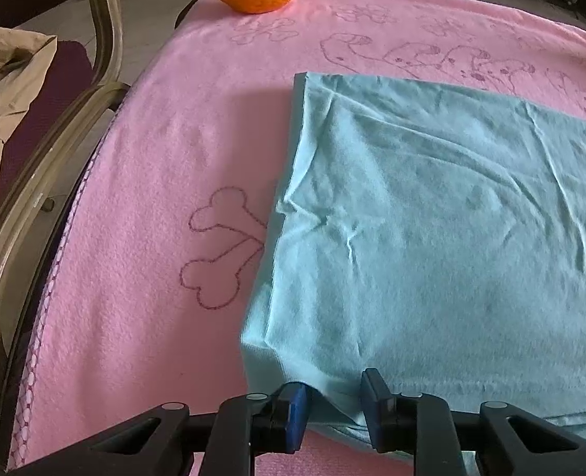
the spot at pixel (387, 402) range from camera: 0.098 metres
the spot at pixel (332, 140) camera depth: 0.222 metres
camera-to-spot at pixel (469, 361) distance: 0.151 metres
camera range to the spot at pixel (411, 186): 0.208 metres
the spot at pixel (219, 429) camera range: 0.080 metres
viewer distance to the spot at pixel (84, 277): 0.192 metres
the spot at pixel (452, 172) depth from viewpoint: 0.216 metres
